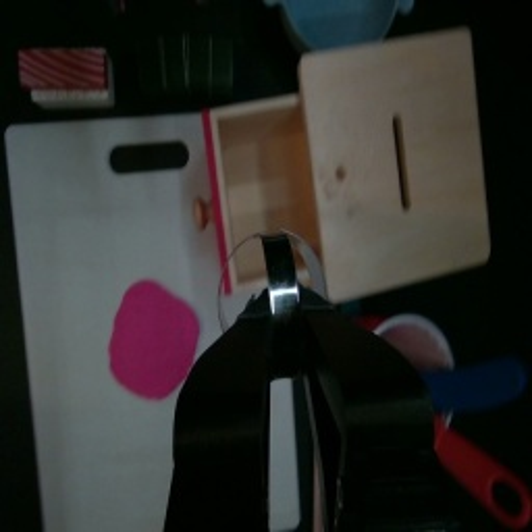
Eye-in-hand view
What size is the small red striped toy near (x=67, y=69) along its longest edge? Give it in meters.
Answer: About 0.084 m.
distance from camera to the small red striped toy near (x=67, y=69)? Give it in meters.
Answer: About 0.310 m.
